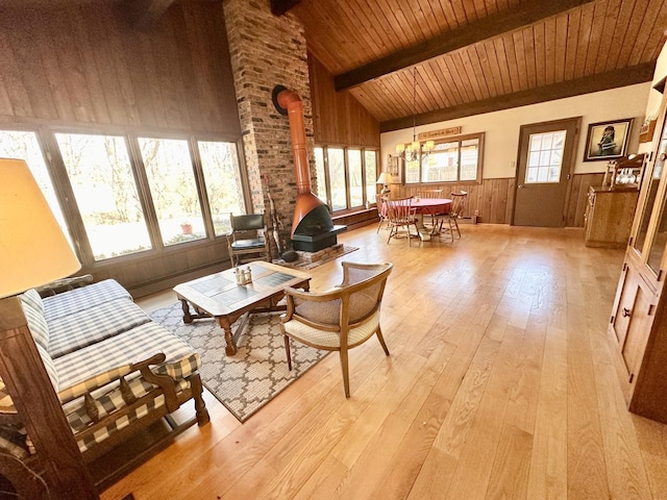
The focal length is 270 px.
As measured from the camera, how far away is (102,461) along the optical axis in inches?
52.9

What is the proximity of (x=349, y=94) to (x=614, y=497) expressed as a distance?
706 cm

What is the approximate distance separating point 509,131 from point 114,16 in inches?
264

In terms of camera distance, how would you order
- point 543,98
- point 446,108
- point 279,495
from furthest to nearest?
point 446,108 → point 543,98 → point 279,495

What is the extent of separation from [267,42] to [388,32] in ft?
6.52

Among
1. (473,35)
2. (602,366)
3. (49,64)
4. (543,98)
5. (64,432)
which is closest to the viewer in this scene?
(64,432)

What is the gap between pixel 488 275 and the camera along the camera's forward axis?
328cm

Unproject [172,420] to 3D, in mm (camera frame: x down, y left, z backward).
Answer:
(1001, 946, -1566)

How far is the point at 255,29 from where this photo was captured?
155 inches

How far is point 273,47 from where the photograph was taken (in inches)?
164

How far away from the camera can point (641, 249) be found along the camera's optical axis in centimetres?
161

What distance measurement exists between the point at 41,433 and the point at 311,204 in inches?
148

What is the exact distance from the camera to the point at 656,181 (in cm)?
150

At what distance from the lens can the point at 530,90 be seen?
17.1 ft

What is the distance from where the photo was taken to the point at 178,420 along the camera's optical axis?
1.57m

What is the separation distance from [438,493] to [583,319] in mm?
2055

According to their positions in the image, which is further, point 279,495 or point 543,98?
point 543,98

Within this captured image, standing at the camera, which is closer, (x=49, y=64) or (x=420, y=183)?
(x=49, y=64)

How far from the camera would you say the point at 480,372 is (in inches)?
69.0

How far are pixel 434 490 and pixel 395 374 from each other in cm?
69

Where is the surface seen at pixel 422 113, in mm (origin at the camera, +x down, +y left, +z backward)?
(-3378, -2196, -6570)

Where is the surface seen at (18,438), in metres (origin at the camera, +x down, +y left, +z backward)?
(0.69, 1.16, -0.98)

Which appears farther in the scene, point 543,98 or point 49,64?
point 543,98
